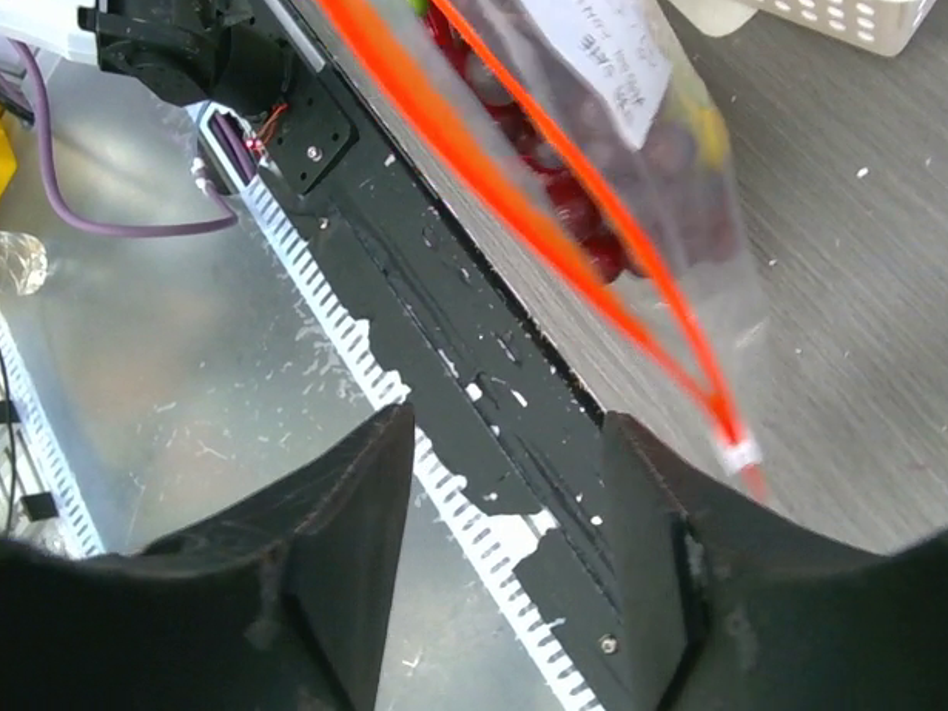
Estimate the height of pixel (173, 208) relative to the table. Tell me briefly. Pixel (173, 208) is 0mm above the table.
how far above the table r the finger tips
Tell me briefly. To bring its tips level with the table, the hand must descend 252mm.
